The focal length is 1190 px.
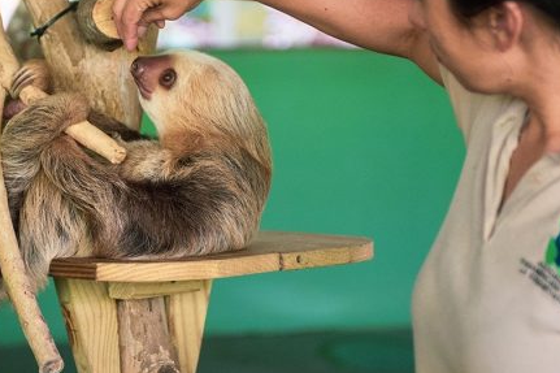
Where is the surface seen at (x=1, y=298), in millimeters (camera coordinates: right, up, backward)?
(-399, -161, -1694)

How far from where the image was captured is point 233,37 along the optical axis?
5415 mm

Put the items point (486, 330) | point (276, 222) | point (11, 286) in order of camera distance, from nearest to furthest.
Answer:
point (486, 330) < point (11, 286) < point (276, 222)

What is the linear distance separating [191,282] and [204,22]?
4047 millimetres

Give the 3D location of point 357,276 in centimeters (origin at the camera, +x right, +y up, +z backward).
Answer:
(33, -38, -512)

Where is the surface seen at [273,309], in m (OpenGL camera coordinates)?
(-0.03, -0.52, -5.04)

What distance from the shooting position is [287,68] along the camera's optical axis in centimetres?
499

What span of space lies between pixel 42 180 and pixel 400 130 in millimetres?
3584

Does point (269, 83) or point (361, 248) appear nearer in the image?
point (361, 248)

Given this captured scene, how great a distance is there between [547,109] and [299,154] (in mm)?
3844

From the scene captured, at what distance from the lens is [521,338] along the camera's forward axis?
109cm

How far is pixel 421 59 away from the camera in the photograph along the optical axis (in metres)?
1.54

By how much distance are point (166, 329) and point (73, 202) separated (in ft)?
0.75

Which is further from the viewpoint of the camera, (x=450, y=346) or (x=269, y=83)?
(x=269, y=83)

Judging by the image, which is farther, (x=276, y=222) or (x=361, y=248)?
(x=276, y=222)

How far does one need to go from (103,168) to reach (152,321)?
0.72 feet

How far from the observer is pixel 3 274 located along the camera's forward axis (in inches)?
58.8

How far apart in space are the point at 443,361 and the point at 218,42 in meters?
4.29

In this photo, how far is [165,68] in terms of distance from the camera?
1.70m

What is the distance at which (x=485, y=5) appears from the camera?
1.06 meters

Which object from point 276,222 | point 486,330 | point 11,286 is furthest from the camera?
point 276,222

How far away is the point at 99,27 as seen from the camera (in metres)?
1.60

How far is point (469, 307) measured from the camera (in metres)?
1.15
